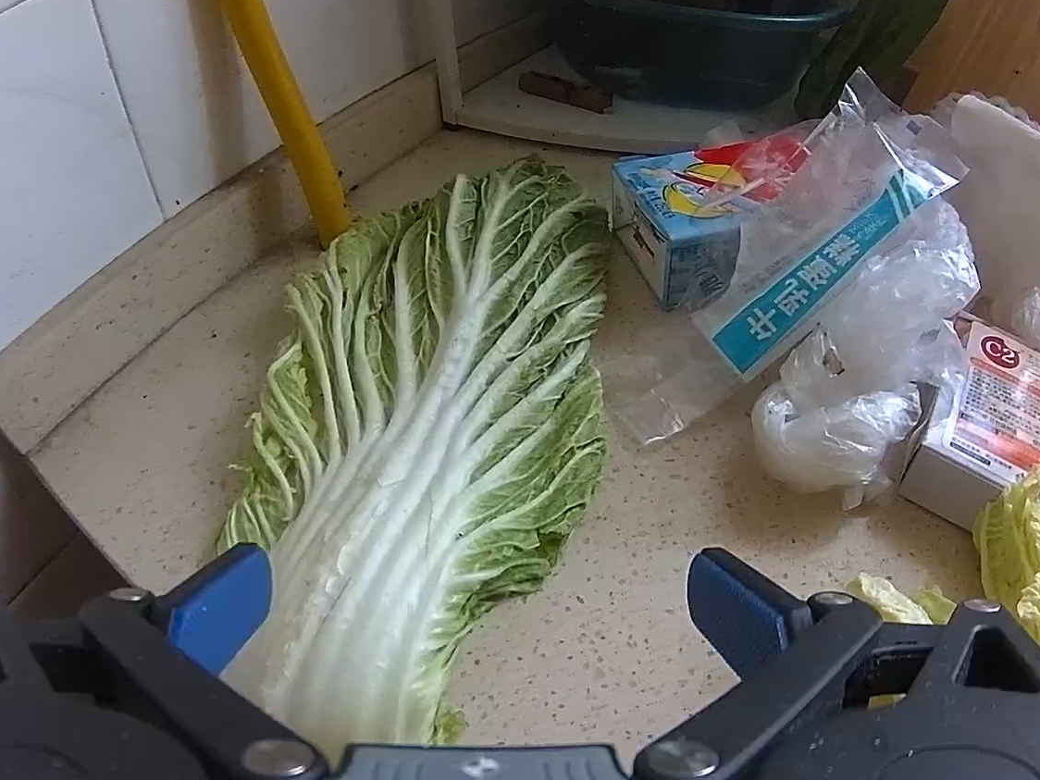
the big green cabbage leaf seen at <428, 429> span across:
12.2 cm
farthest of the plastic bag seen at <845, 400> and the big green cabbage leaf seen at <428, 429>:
the big green cabbage leaf
